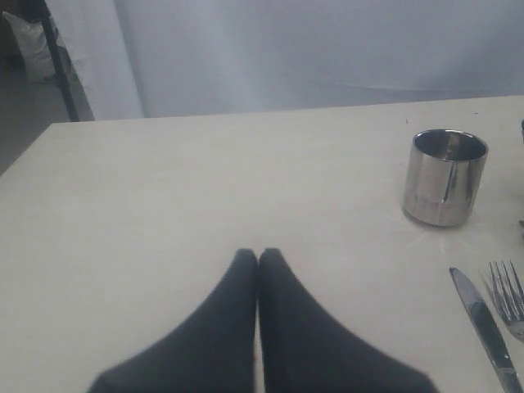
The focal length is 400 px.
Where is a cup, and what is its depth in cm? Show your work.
Pixel: (439, 149)
Opposite edges: (435, 225), (453, 130)
Size in pixels = sqrt((453 - 435)**2 + (225 - 130)**2) = 97 px
Real size ~ 10.0 cm
Depth = focal length * real size / size in pixels = 400 * 10.0 / 97 = 41.2 cm
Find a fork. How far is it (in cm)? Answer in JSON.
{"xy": [506, 288], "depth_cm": 33.6}
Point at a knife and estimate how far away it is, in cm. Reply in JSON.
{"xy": [477, 310], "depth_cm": 32.0}
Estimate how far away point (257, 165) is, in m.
0.539
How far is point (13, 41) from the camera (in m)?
2.992
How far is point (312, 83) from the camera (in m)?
0.871
